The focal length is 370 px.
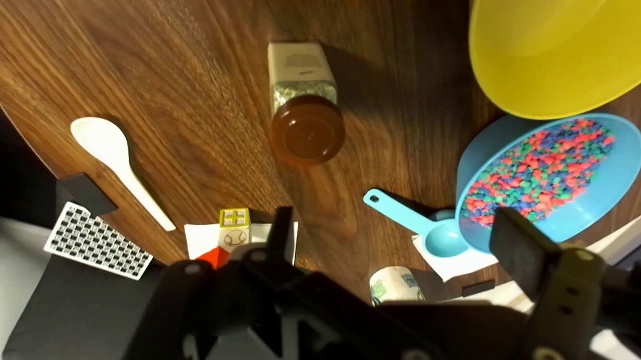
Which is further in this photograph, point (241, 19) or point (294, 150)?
point (241, 19)

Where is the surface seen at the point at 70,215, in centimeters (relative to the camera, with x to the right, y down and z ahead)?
(-78.3, 10.5, 113.9)

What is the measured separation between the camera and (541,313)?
83 millimetres

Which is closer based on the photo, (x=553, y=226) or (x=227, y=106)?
(x=227, y=106)

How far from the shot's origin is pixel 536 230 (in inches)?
5.22

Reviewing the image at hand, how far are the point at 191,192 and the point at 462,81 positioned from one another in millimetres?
279

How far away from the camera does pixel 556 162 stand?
1.161 ft

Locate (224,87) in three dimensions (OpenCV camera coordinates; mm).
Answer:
(-82, -78, 303)

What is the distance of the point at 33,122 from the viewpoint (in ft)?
0.976

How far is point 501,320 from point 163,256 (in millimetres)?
404

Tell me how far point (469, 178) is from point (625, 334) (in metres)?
0.220

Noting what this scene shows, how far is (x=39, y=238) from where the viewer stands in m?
1.472

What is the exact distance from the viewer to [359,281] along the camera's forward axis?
20.10 inches

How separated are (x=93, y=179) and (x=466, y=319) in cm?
35.4

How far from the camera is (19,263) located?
1363 millimetres

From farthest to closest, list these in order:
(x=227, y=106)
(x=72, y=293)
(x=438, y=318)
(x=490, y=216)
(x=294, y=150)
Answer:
1. (x=72, y=293)
2. (x=490, y=216)
3. (x=227, y=106)
4. (x=294, y=150)
5. (x=438, y=318)

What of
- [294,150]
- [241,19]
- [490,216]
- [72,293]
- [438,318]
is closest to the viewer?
[438,318]

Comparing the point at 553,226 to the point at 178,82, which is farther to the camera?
the point at 553,226

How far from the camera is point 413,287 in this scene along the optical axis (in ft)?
1.535

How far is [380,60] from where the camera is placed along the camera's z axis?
12.14 inches

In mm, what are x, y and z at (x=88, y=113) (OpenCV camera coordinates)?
(-191, -55, 300)

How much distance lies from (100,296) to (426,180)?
1277 mm

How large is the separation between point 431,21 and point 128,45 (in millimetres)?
233
